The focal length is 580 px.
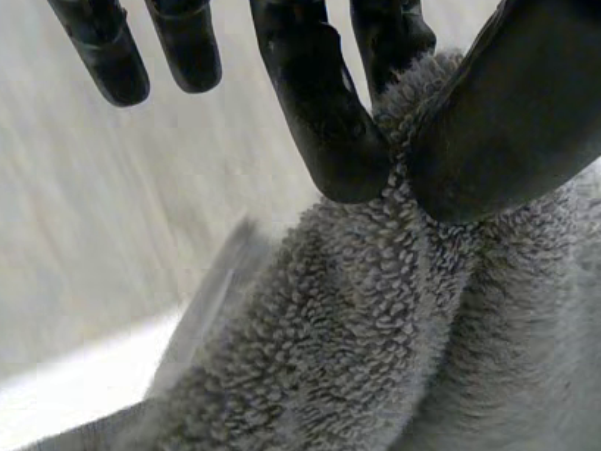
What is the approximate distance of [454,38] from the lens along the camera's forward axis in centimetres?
87.5

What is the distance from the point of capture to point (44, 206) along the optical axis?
0.639m

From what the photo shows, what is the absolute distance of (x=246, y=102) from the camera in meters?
0.735

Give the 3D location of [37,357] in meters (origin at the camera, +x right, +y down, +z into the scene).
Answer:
(-0.276, 0.141, 0.637)

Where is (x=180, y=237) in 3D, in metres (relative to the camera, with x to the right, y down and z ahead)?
(-0.140, 0.015, 0.703)

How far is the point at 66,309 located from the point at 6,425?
0.507 feet

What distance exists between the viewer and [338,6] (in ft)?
2.584

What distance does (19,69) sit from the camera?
2.056 ft

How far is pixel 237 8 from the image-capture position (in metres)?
0.727

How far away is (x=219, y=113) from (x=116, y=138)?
0.405 feet

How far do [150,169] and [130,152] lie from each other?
0.029 m

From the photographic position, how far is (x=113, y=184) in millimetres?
669

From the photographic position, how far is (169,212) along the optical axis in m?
0.697

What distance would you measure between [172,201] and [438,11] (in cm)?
48.6

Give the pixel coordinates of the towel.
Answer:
(484, 335)
